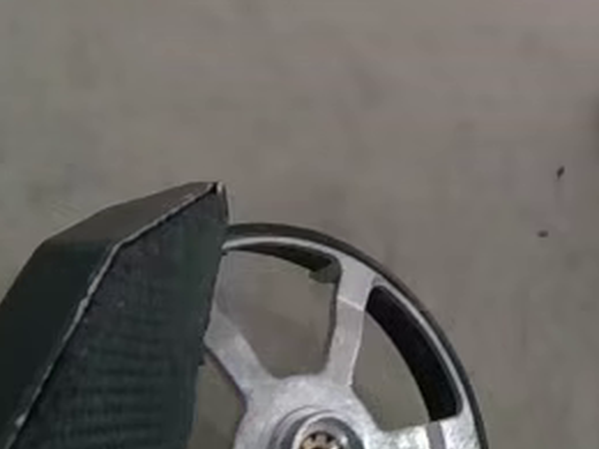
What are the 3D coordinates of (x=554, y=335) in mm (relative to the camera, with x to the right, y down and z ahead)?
(64, 28, 226)

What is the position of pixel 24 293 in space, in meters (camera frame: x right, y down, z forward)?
(-0.021, 0.005, 0.076)

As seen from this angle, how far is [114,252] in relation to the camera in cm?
7.9

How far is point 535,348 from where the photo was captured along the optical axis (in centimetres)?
22.1

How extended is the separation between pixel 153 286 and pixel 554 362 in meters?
0.156

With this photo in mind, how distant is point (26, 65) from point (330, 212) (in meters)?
0.078

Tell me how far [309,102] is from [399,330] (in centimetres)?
8.5

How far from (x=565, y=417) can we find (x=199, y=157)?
106 mm

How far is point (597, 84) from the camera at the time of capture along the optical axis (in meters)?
0.307

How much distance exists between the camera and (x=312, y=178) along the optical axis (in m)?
0.228

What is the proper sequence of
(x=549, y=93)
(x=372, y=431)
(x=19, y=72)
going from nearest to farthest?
(x=372, y=431), (x=19, y=72), (x=549, y=93)

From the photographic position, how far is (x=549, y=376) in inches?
8.56

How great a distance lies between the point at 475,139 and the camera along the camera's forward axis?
0.862ft

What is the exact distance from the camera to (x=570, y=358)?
22.3cm

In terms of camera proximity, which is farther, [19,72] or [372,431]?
[19,72]

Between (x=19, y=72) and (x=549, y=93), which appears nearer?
(x=19, y=72)

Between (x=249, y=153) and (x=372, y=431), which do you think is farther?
(x=249, y=153)

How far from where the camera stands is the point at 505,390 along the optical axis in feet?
0.692

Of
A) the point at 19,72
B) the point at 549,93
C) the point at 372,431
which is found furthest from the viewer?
the point at 549,93

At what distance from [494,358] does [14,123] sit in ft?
0.393

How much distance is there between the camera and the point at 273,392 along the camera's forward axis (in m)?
0.161

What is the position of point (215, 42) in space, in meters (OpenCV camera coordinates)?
(-0.022, -0.049, 0.246)

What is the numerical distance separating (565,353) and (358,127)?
0.265 feet
